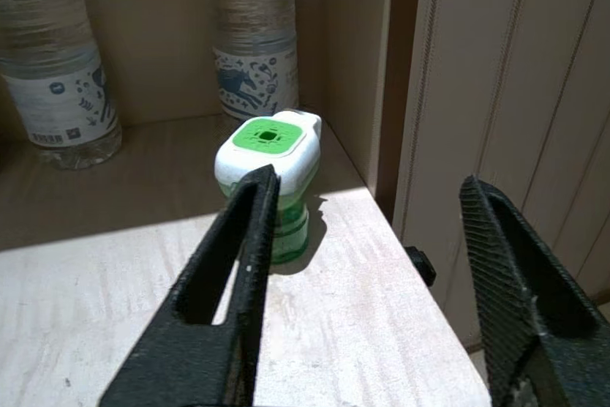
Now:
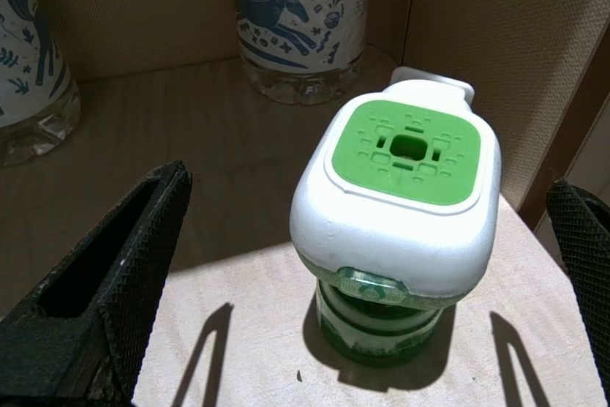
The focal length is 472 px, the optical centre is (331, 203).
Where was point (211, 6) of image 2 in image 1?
[206, 82]
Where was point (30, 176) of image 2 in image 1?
[89, 175]
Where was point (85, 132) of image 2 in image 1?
[123, 153]
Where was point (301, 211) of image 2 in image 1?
[216, 158]
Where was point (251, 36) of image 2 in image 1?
[225, 98]
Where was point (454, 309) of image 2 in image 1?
[318, 239]
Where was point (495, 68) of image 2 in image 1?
[357, 114]
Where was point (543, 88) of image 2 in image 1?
[371, 122]
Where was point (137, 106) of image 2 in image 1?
[156, 140]
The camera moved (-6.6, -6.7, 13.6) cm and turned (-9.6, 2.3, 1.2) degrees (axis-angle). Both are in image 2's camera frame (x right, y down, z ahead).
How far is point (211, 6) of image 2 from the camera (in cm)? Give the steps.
Match in image 1: (206, 82)
Lens distortion: small
Without the rotation = (206, 82) rotated by (9.6, -2.3, -1.2) degrees = (174, -6)
Parallax in x = 174 − 211 = -37 px
Pixels from centre = 174 − 331 = -157 px
Depth = (focal length × move right − pixels from centre × move ahead) / parallax = (472 × (-6.6) − (-157) × 13.6) / (-37) = (-3115.2 − (-2135.2)) / (-37) = -980 / (-37) = 26.5 cm
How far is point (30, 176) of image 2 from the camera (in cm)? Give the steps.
Match in image 1: (89, 175)
Lens distortion: small
Without the rotation = (89, 175) rotated by (9.6, -2.3, -1.2) degrees = (57, 98)
Parallax in y = 98 − 176 = -78 px
Pixels from centre = 98 − 203 = -105 px
Depth = (focal length × move down − pixels from centre × move ahead) / parallax = (472 × (-6.7) − (-105) × 13.6) / (-78) = (-3162.4 − (-1428)) / (-78) = -1734.4 / (-78) = 22.2 cm
